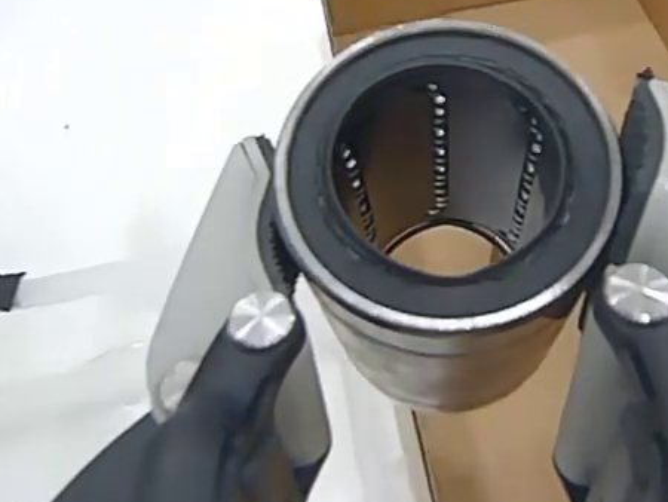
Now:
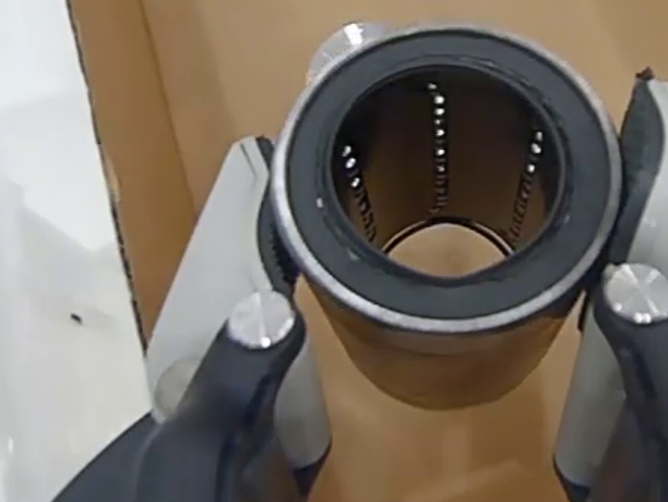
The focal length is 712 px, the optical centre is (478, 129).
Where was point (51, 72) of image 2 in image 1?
hidden
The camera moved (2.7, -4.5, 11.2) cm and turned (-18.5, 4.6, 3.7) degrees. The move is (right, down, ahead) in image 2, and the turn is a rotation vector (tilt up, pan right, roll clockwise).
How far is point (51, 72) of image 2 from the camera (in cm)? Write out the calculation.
In image 1: hidden, so can't triangulate
Depth ≈ 24.8 cm
